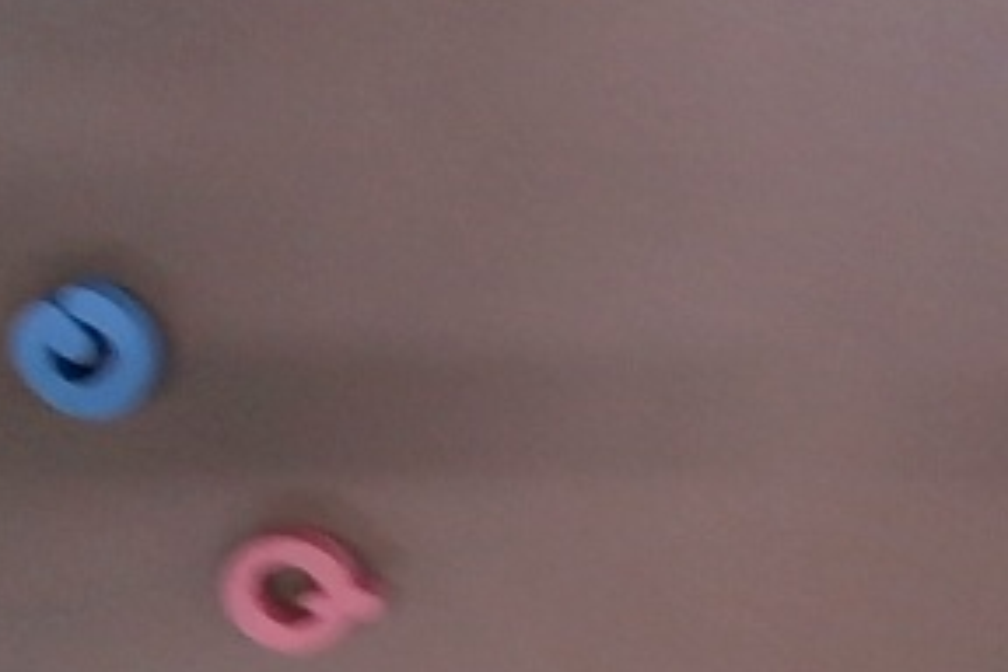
Is the blue letter seen at <85, 351>'s width under 2.4 cm? Yes or no? Answer: no
Let me know the depth of the red letter seen at <299, 593>. Answer in centimetres. Answer: Depth: 34.7 cm.
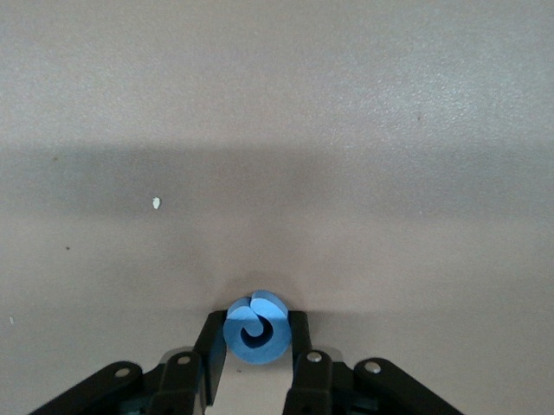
Let me know the depth of the blue letter. Answer in centimetres. Answer: Depth: 14.9 cm.
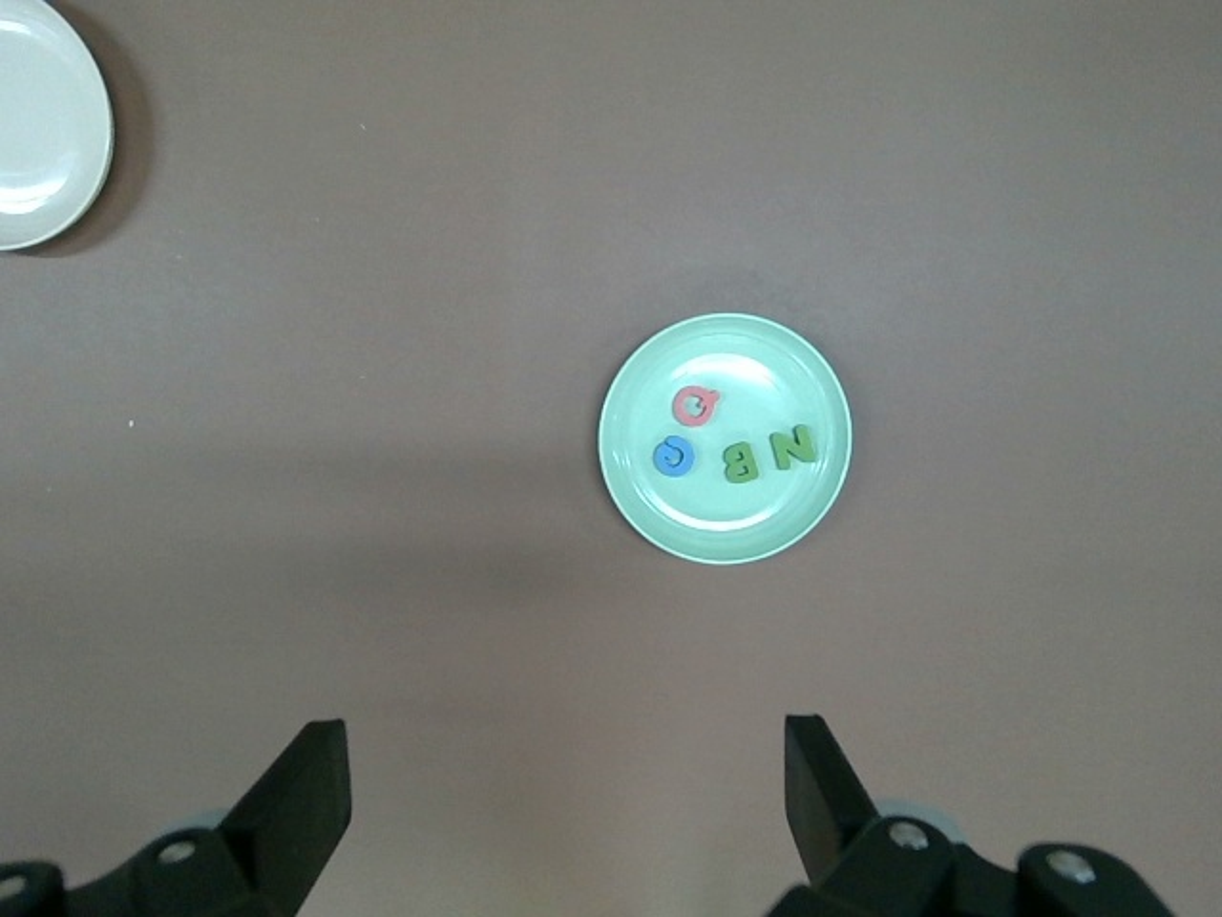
Let me know the depth of the green plate. Answer in centimetres. Answer: Depth: 60.8 cm.
